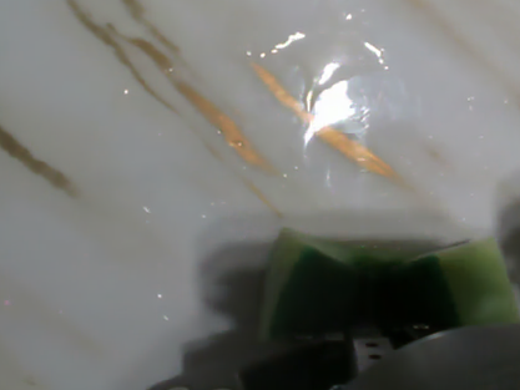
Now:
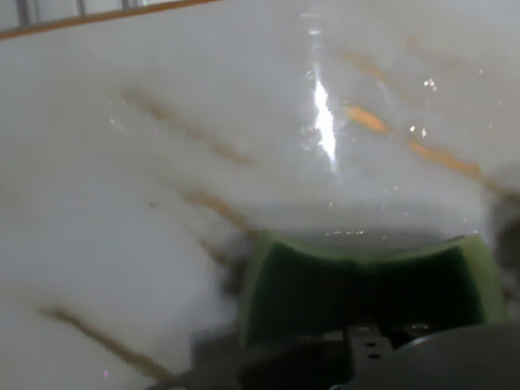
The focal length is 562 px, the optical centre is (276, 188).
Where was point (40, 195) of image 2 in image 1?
out of view
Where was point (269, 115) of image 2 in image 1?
out of view
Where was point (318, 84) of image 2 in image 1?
out of view
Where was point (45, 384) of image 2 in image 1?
out of view
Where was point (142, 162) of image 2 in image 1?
out of view
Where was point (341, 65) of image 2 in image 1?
out of view
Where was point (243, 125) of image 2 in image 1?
out of view
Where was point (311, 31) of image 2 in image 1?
out of view
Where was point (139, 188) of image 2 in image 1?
out of view
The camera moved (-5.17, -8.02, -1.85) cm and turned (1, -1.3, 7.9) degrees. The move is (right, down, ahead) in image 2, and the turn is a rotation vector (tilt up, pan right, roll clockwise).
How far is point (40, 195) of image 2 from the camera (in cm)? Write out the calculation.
In image 1: out of view, so can't triangulate
Depth ≈ 24.2 cm
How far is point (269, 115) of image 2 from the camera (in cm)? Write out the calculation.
In image 1: out of view, so can't triangulate
Depth ≈ 23.8 cm
